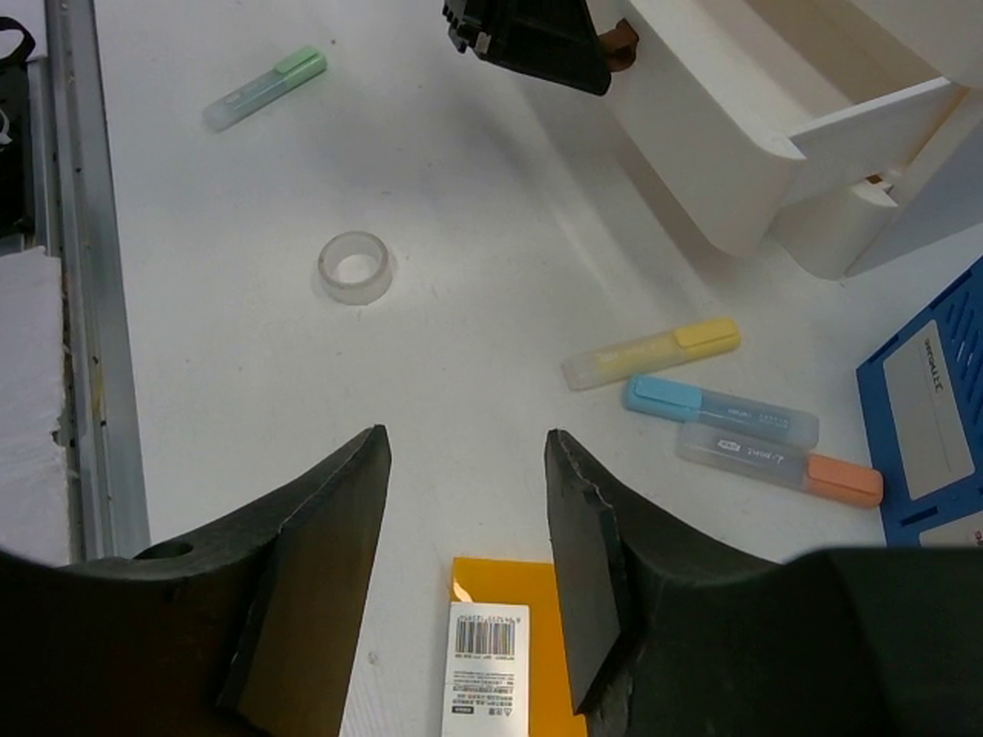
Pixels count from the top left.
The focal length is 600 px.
Distance, please: fingertips to the barcode label at (479, 636). (Unit: centimetres) 20.0
Could you estimate how far the yellow highlighter at (698, 341) is from the fingertips of the gripper in centimetres? 27.9
Please report the distance between the fingertips and the white plastic drawer at (824, 123). (Unit: centimetres) 26.0
